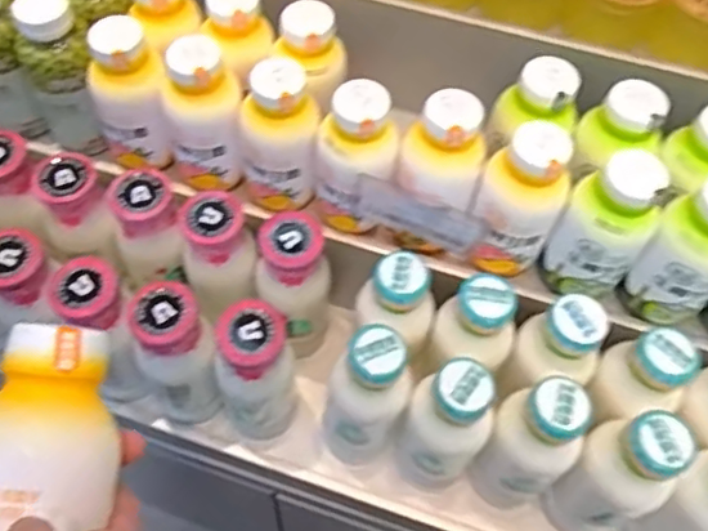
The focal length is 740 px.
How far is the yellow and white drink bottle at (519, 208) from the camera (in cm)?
54.1
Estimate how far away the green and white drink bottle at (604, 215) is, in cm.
53.4
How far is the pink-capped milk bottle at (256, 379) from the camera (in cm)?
58.5
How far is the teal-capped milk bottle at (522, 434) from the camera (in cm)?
55.7
